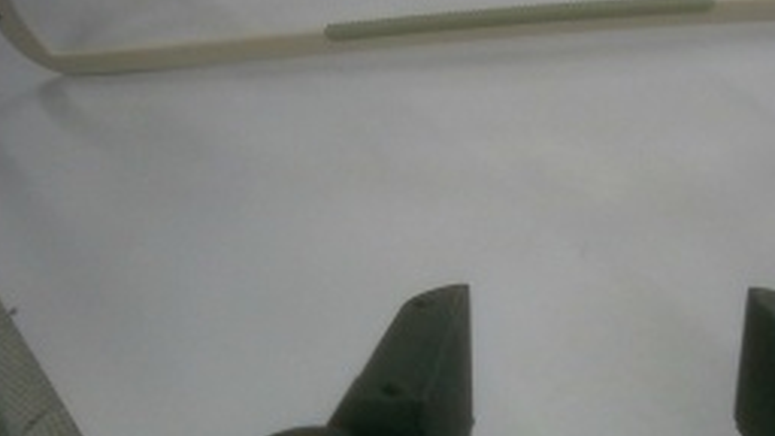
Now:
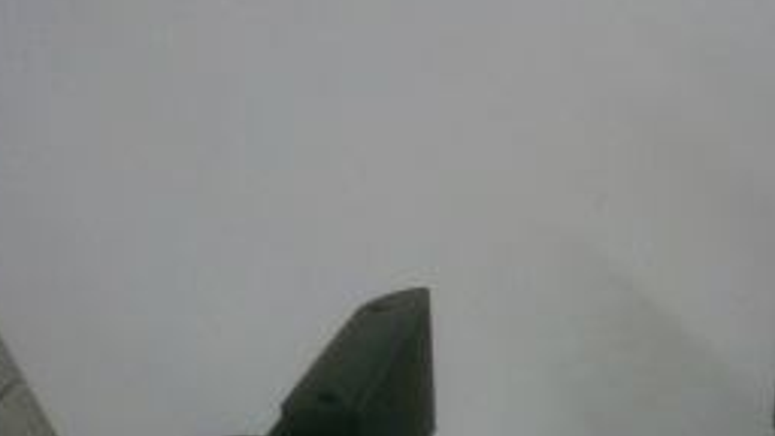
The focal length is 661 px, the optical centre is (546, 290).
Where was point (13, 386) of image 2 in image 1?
[42, 415]
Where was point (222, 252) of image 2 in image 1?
[244, 288]
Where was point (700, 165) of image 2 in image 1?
[671, 204]
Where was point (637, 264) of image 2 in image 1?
[617, 293]
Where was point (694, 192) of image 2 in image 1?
[666, 228]
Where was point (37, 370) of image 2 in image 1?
[76, 398]
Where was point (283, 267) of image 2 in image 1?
[300, 301]
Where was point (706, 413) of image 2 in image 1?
[680, 422]
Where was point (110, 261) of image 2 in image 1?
[141, 298]
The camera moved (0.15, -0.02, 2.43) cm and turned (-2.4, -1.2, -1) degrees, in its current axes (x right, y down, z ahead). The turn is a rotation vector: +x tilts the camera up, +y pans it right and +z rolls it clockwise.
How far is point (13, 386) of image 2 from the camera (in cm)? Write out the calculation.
Match in image 1: (42, 415)
Lens distortion: small
Without the rotation = (42, 415) rotated by (2.4, 1.2, 1) degrees = (65, 376)
Shift in x = 65 - 13 = 52 px
Pixels from centre = 65 - 546 = -481 px
Depth = (focal length * move right - pixels from centre * move ahead) / shift = (661 * 0.15 - (-481) * 2.43) / 52 = (99.15 - (-1168.83)) / 52 = 1267.98 / 52 = 24.4 cm
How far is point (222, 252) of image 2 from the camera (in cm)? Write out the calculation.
Match in image 1: (244, 288)
Lens distortion: small
Without the rotation = (244, 288) rotated by (2.4, 1.2, 1) degrees = (261, 255)
Shift in x = 261 - 222 = 39 px
Pixels from centre = 261 - 546 = -285 px
Depth = (focal length * move right - pixels from centre * move ahead) / shift = (661 * 0.15 - (-285) * 2.43) / 39 = (99.15 - (-692.55)) / 39 = 791.7 / 39 = 20.3 cm
